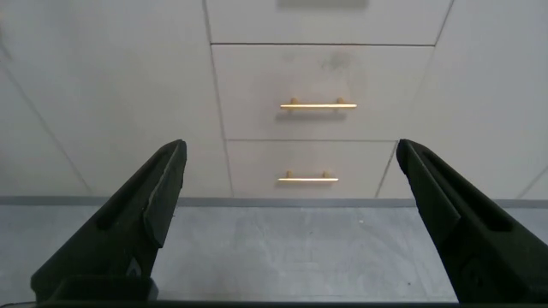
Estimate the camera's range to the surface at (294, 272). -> About 68.8 centimeters
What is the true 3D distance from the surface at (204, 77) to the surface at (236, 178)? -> About 30.7 centimeters
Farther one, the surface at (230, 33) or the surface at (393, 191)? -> The surface at (393, 191)
